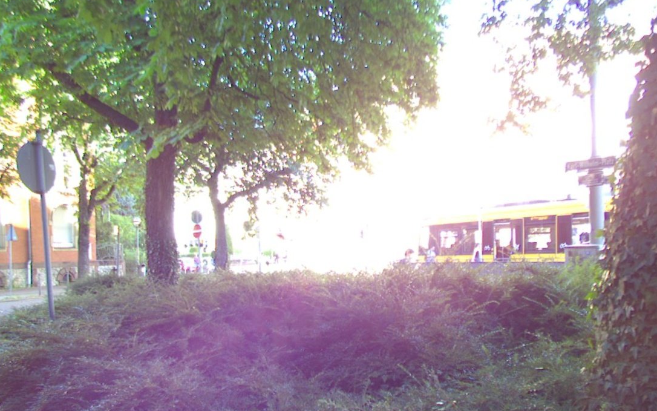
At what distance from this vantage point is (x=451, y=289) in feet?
20.8

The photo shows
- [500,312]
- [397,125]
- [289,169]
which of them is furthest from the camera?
[289,169]

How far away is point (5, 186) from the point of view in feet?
83.7

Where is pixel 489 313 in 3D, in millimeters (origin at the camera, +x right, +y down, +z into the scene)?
(1641, 1070, 6129)

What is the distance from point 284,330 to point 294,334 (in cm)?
9

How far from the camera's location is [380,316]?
5.05 metres

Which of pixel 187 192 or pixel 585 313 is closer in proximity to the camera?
pixel 585 313

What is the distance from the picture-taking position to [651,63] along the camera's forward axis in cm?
341

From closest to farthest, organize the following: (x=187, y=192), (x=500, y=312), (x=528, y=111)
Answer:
1. (x=500, y=312)
2. (x=528, y=111)
3. (x=187, y=192)

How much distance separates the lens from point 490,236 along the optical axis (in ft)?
93.1

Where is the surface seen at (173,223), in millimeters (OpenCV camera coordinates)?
(-3542, 414, 13747)

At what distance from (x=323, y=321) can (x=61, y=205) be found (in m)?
32.3

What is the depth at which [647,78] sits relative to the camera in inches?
139

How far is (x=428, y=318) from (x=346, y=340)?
0.77 meters

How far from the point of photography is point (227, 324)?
17.8 feet

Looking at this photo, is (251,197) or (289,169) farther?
(251,197)

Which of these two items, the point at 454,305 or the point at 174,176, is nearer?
the point at 454,305

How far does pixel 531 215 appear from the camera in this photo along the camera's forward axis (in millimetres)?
26331

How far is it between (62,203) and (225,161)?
1907 centimetres

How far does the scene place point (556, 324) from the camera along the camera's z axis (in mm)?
6053

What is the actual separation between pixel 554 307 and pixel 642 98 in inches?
118

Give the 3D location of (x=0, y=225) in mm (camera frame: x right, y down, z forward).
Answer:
(-16914, 1008, 30841)

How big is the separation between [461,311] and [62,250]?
1302 inches
